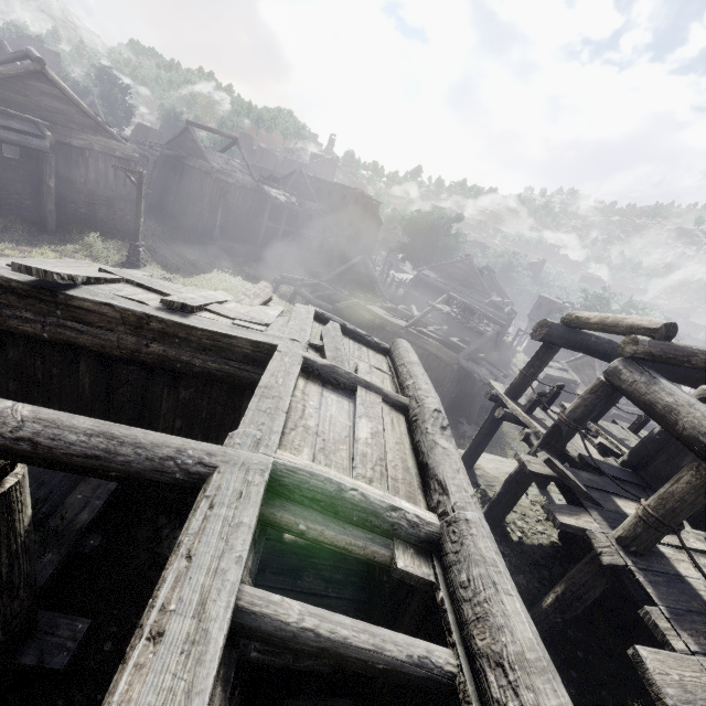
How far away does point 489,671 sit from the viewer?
228cm

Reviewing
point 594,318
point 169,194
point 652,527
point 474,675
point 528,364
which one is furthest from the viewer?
point 169,194

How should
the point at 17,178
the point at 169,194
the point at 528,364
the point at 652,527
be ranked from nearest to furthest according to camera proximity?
the point at 652,527, the point at 528,364, the point at 17,178, the point at 169,194

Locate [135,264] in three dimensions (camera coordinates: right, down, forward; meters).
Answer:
(-11.77, -4.80, 19.06)

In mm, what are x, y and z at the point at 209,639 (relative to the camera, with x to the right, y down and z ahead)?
(-714, 1419, 1750)

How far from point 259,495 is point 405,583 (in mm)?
2730

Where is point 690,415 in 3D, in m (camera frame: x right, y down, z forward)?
(4.68, 0.87, 4.90)

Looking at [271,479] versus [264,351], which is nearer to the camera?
[271,479]

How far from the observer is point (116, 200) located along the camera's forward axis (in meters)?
22.5

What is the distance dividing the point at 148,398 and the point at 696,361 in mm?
9147

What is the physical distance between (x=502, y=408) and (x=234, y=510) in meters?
7.83

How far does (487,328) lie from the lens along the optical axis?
24.6 meters

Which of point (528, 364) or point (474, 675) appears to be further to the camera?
point (528, 364)

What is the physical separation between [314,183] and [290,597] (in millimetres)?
50826

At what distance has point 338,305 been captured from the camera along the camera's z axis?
85.5ft

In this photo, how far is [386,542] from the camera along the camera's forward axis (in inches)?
123

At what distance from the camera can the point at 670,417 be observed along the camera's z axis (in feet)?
16.8

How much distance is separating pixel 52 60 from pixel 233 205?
46.6 meters

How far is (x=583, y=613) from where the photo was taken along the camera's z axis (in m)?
6.97

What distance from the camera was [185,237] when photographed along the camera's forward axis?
3275 cm

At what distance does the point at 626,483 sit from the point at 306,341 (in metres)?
6.96

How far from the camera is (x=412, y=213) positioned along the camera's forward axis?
170ft
